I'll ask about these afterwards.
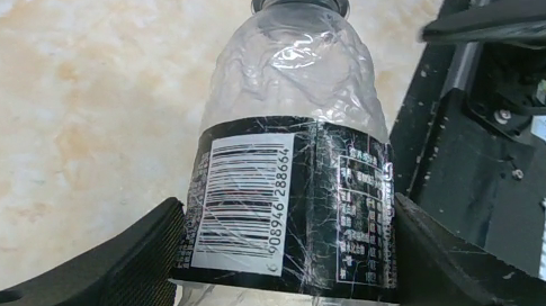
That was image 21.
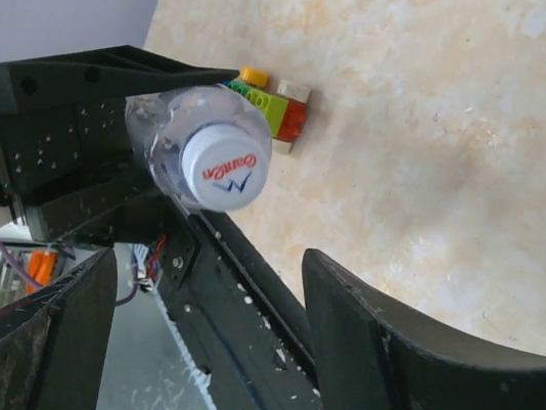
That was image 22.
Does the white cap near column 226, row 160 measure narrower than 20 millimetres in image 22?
no

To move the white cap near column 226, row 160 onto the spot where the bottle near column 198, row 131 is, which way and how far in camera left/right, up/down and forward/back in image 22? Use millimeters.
left: 11 millimetres; up: 12 millimetres; forward: 7 millimetres

